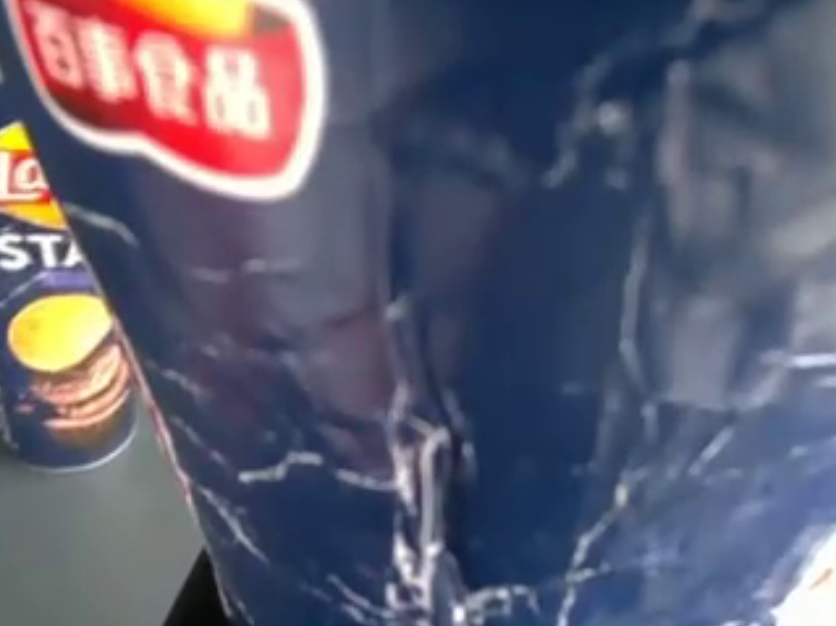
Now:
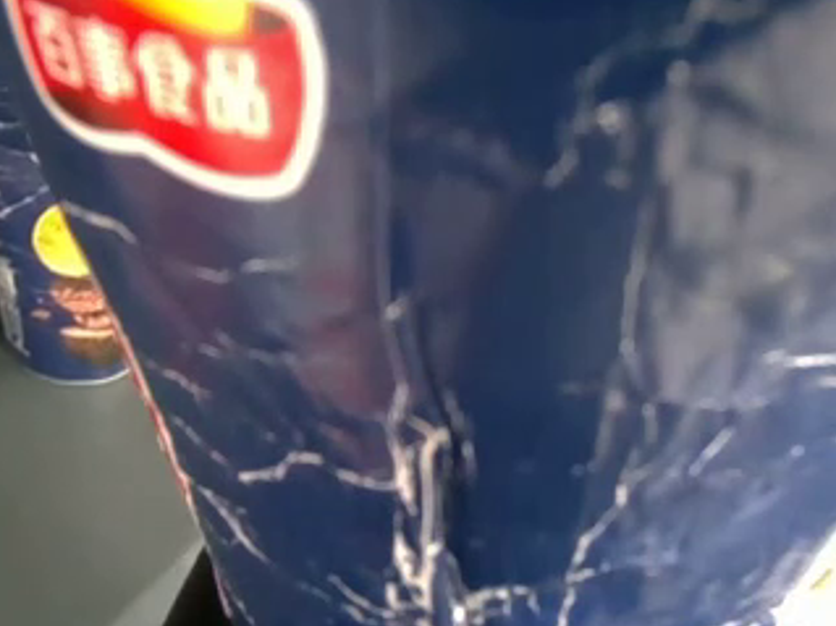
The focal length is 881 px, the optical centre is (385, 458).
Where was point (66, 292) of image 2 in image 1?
[46, 386]
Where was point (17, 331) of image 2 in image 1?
[3, 426]
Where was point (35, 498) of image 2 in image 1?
[31, 590]
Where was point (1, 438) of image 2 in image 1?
out of view
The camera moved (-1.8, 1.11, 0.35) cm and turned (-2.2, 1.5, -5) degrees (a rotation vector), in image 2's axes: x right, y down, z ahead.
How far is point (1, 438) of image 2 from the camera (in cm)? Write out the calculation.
Match in image 1: out of view, so can't triangulate
Estimated depth ≈ 38.1 cm
